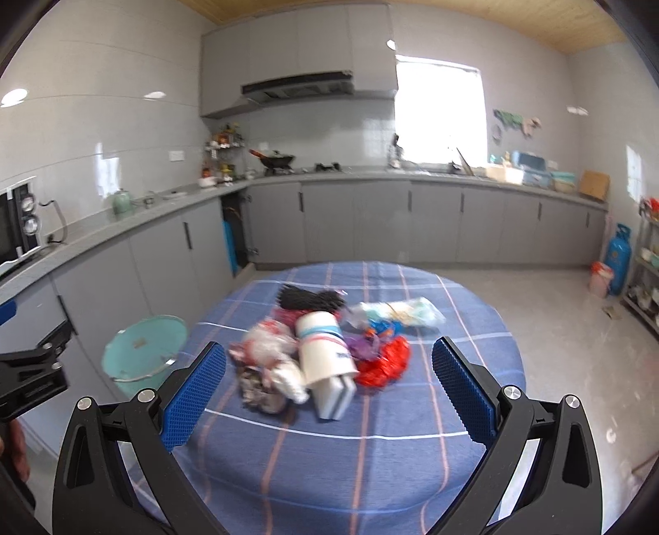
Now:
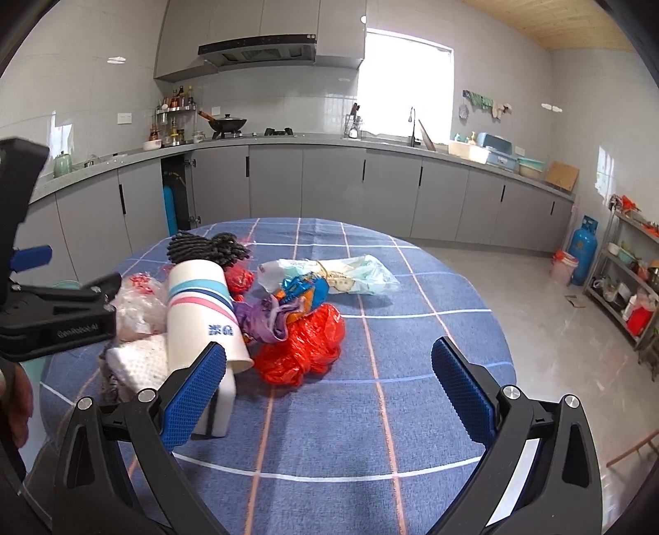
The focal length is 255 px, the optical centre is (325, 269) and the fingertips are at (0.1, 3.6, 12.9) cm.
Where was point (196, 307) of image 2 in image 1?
[327, 342]
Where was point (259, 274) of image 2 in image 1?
[347, 314]
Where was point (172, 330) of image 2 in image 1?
[308, 356]
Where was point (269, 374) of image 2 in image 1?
[366, 380]
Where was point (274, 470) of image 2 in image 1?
[373, 434]
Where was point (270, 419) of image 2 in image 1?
[368, 407]
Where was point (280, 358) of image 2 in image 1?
[372, 369]
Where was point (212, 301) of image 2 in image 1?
[335, 338]
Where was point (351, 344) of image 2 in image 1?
[414, 361]
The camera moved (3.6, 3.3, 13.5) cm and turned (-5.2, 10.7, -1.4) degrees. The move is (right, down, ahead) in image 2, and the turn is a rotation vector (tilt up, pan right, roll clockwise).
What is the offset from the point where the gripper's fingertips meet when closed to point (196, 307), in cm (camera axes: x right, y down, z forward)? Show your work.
In image 1: (327, 342)
Lens distortion: too large to triangulate
Depth ≈ 16.5 cm
Right of the camera ≈ -9.3 cm
Down from the camera ≈ 2.7 cm
Offset = (right, down, depth) - fingertips = (-9.3, 2.7, 16.5) - (0.1, 3.6, 12.9) = (-9.4, -0.9, 3.6) cm
Is that point where the fingertips would close? no
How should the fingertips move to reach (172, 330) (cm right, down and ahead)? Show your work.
In image 1: (308, 356)
Lens distortion: too large to triangulate
Depth ≈ 16.1 cm
Right of the camera ≈ -11.4 cm
Down from the camera ≈ 4.5 cm
Offset = (right, down, depth) - fingertips = (-11.4, 4.5, 16.1) - (0.1, 3.6, 12.9) = (-11.5, 0.9, 3.2) cm
Is that point where the fingertips would close? no
